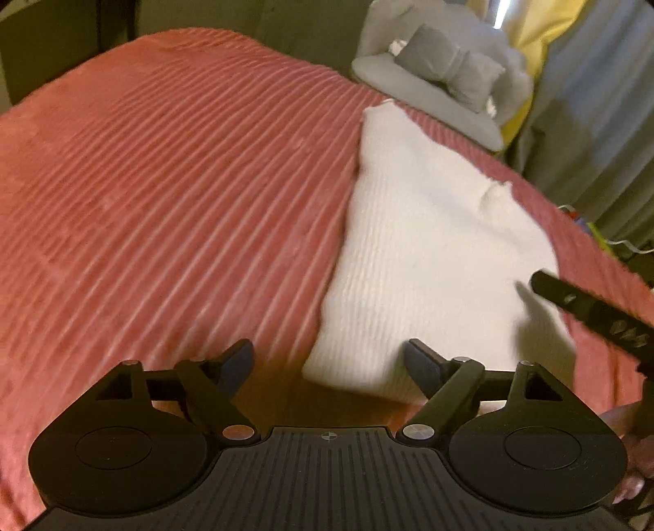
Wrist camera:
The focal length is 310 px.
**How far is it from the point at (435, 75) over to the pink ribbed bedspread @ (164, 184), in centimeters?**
About 77.3cm apart.

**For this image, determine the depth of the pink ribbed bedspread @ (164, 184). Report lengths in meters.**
I'd say 0.207m.

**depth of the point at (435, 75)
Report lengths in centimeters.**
The point at (435, 75) sits about 66.5cm away.

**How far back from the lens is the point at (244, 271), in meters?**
About 0.197m.

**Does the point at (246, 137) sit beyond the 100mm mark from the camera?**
Yes

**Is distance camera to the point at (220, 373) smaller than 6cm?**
No

